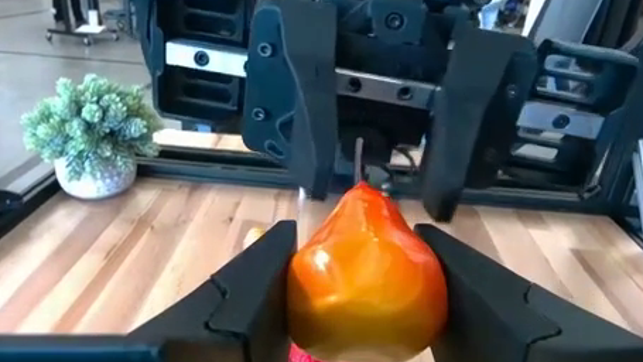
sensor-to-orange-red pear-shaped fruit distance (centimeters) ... 8.2
